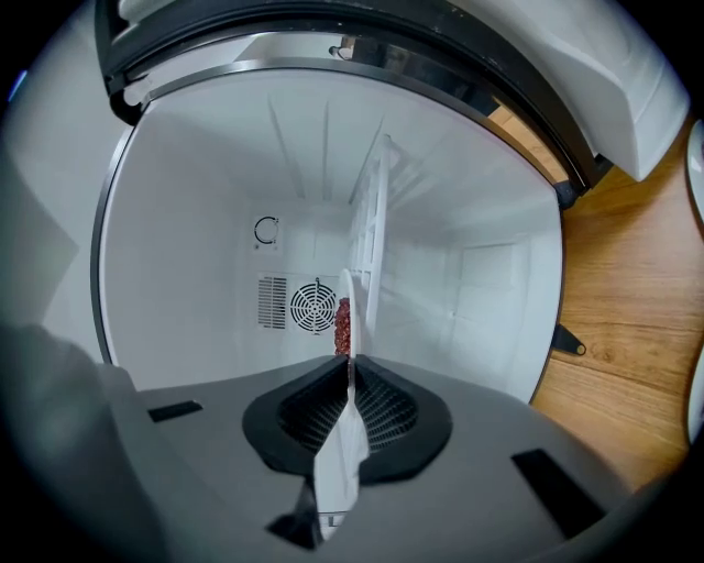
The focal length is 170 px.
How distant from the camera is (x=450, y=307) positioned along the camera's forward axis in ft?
0.965

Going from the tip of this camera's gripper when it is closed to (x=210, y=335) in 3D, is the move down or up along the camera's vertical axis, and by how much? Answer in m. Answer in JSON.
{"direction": "down", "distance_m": 0.024}

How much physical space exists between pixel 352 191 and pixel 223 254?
19.8 centimetres

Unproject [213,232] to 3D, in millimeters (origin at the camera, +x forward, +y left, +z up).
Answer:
(170, 172, 56)

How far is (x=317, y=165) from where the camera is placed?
0.155 meters

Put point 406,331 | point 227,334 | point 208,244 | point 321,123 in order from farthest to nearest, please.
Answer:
point 406,331, point 227,334, point 208,244, point 321,123

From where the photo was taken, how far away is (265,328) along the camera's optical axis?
26.0 centimetres

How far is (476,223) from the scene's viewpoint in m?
0.237

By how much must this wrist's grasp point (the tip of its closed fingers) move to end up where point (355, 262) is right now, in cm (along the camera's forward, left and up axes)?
(6.8, -1.1, 6.9)

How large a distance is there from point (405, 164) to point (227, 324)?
1.023 feet

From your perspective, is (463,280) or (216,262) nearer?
(216,262)

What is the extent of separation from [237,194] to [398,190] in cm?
22.2

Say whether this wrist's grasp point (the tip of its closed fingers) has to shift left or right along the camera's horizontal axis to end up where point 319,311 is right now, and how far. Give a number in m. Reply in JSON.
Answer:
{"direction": "left", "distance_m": 0.046}

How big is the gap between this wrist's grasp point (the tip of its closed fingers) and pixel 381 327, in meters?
0.203

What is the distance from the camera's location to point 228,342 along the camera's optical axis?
213 millimetres

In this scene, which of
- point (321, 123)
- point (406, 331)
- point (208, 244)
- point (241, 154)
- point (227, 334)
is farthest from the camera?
point (406, 331)

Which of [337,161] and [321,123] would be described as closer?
[321,123]

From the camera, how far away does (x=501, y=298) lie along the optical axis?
0.191 metres

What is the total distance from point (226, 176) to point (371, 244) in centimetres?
19.3

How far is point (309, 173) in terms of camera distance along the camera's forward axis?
170 mm

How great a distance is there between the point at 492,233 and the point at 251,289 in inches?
15.53

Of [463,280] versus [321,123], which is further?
[463,280]

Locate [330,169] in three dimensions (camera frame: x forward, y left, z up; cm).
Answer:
(16.3, 2.4, 11.7)

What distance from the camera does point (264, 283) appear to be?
25.6 centimetres

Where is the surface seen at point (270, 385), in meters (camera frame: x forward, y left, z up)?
(0.064, 0.038, -0.050)

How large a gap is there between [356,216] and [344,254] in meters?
0.086

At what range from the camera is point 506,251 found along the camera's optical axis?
0.608ft
